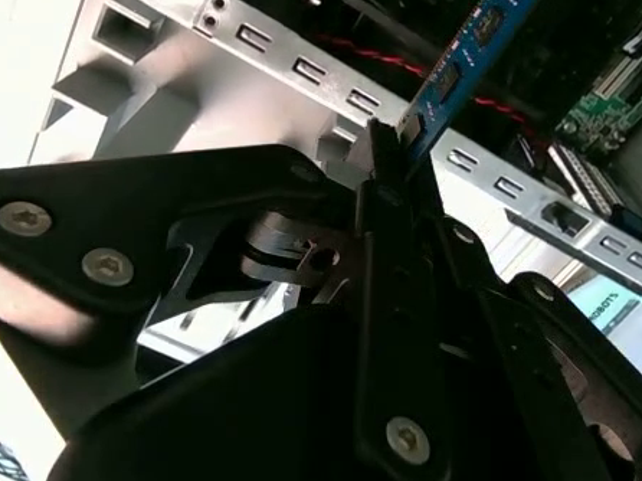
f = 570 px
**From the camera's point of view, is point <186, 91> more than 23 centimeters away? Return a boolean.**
True

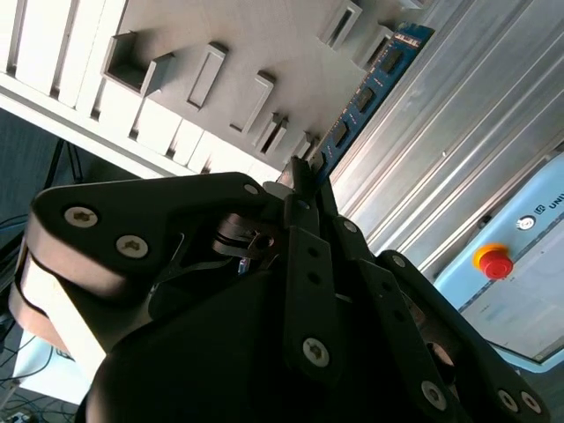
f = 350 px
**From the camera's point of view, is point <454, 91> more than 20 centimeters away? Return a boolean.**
True

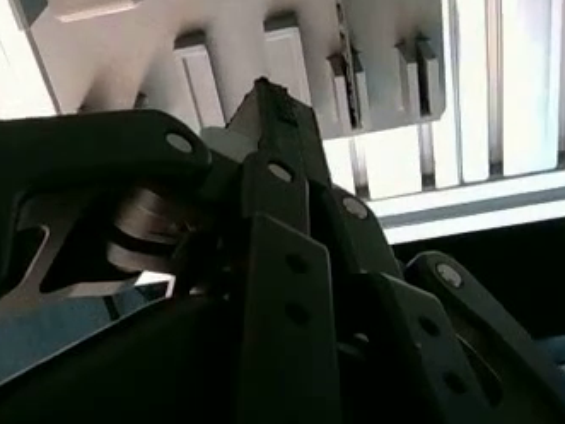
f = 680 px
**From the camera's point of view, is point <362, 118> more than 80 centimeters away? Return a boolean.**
False

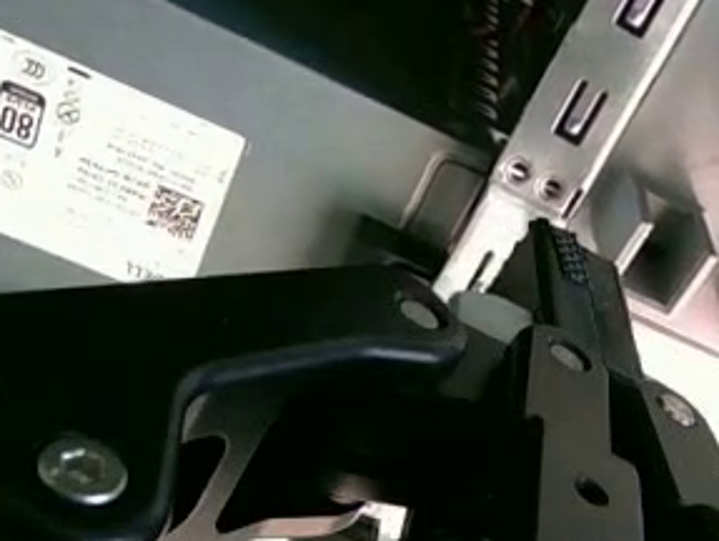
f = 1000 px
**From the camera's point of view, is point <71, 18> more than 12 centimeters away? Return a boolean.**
True

